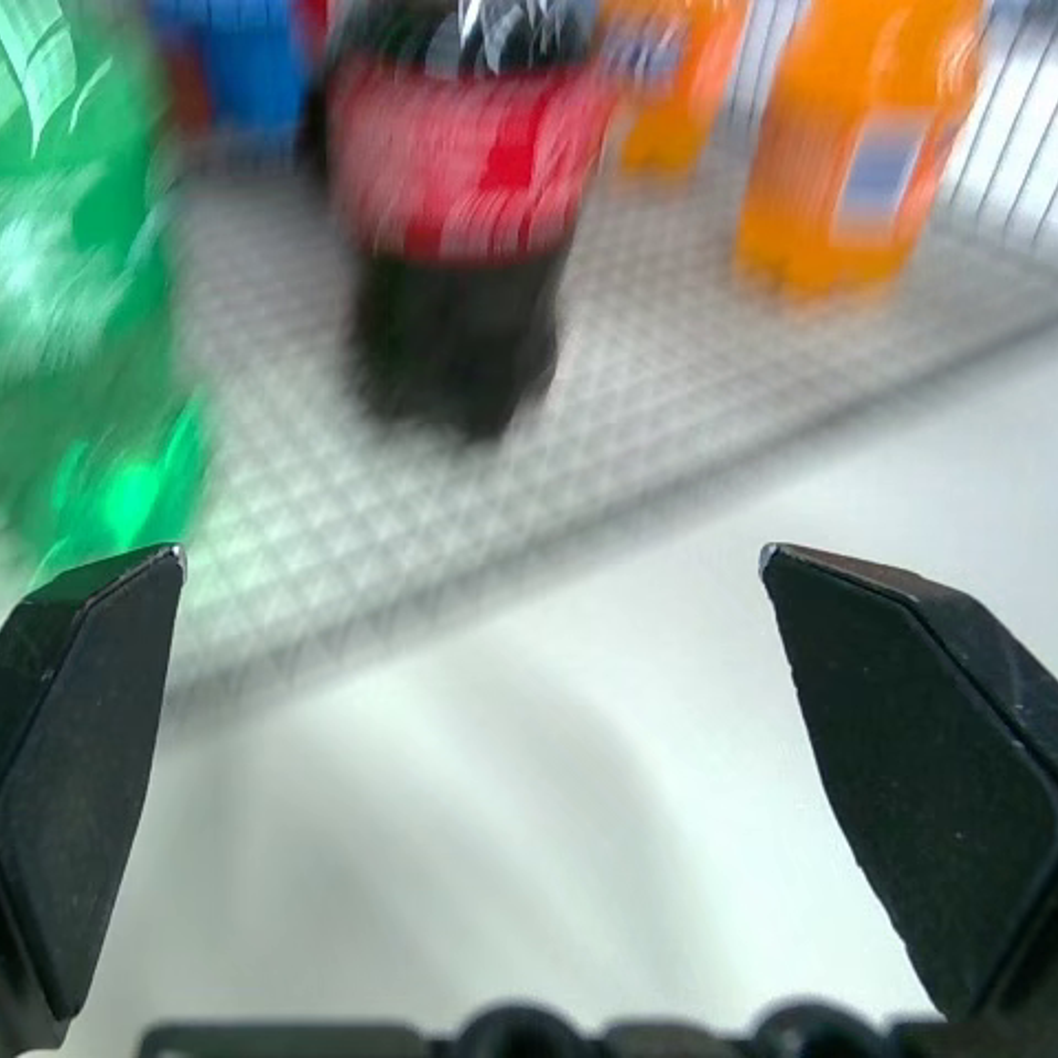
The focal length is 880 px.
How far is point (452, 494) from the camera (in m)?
0.249
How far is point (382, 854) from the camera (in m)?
0.167
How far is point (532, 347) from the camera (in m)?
0.222
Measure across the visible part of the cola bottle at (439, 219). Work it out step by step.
True size ≈ 5.6 cm
Opposite edges: (344, 219), (576, 219)
Size in pixels = 576 - 344 = 232 px
